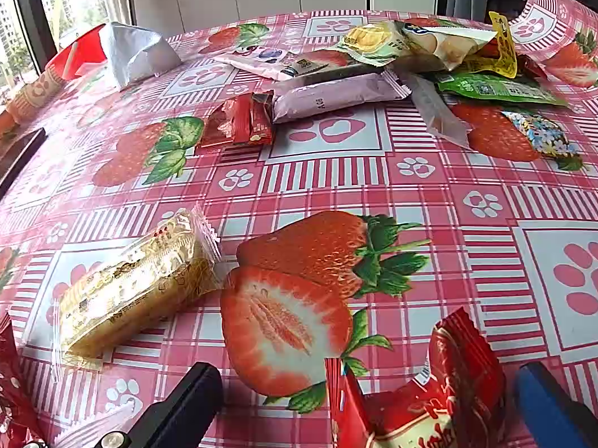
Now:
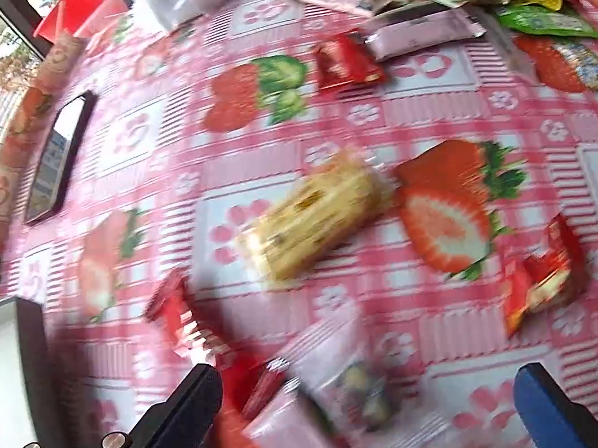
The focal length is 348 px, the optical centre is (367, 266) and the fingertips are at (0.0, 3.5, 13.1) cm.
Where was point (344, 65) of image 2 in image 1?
[232, 124]
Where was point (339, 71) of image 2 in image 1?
[225, 130]
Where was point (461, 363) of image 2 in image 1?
out of view
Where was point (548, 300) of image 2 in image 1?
out of view
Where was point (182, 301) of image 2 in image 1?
out of view
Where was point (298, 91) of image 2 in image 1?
[186, 152]
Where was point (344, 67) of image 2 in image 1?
[231, 126]
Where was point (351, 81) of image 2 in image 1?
[231, 141]
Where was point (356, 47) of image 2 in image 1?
[254, 106]
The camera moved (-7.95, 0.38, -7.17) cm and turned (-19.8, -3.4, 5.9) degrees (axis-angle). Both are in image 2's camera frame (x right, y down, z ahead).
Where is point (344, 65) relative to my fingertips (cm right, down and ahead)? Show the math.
Same point in image 1: (232, 124)
Lens distortion: too large to triangulate
Depth by eye ≈ 25.9 cm
Right of the camera ≈ -1.9 cm
Down from the camera ≈ -17.1 cm
Offset = (right, down, depth) − fingertips = (-1.9, -17.1, 25.9) − (0.0, 3.5, 13.1) = (-1.9, -20.6, 12.8) cm
Between the fingers? no
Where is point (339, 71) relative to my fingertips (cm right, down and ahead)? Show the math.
Same point in image 1: (225, 130)
Lens distortion: too large to triangulate
Depth by eye ≈ 25.8 cm
Right of the camera ≈ -2.4 cm
Down from the camera ≈ -16.4 cm
Offset = (right, down, depth) − fingertips = (-2.4, -16.4, 25.8) − (0.0, 3.5, 13.1) = (-2.4, -19.9, 12.7) cm
Between the fingers? no
